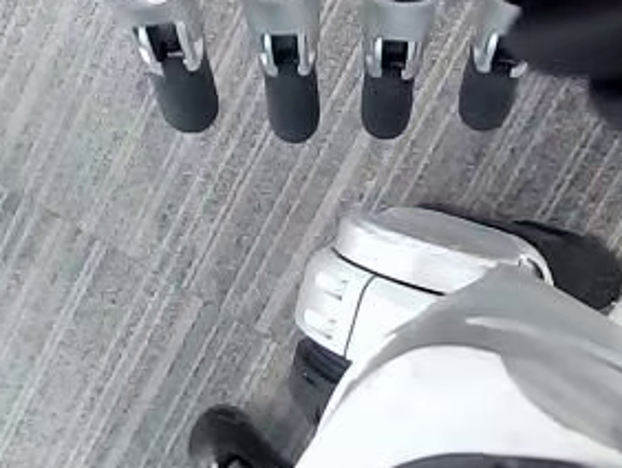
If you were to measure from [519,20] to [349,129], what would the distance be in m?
0.54

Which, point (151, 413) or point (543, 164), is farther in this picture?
point (151, 413)

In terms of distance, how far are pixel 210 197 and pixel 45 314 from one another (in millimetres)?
204

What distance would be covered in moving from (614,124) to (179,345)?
649 mm

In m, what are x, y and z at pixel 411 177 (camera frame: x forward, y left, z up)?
(0.594, -0.091, 0.051)

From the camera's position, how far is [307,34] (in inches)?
6.19

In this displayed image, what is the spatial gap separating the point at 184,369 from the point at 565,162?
1.353 ft

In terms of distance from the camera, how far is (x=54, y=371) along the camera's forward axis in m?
0.72

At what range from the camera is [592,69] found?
61 millimetres

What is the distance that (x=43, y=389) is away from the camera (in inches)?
28.48

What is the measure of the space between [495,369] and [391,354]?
0.03 metres

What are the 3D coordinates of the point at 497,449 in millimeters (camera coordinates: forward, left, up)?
(98, -27, -31)

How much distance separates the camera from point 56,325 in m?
0.70

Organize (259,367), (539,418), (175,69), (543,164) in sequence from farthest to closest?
(259,367), (543,164), (175,69), (539,418)

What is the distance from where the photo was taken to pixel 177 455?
71.5 cm

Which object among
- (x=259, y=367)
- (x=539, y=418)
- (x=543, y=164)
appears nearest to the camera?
(x=539, y=418)

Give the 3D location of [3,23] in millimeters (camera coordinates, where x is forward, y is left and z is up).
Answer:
(646, 283, 198)

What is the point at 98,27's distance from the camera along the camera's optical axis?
630 millimetres

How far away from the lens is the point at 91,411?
720 mm

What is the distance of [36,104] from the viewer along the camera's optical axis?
65.9 centimetres

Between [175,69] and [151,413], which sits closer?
[175,69]

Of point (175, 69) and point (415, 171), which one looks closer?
point (175, 69)

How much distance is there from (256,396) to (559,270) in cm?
32.0
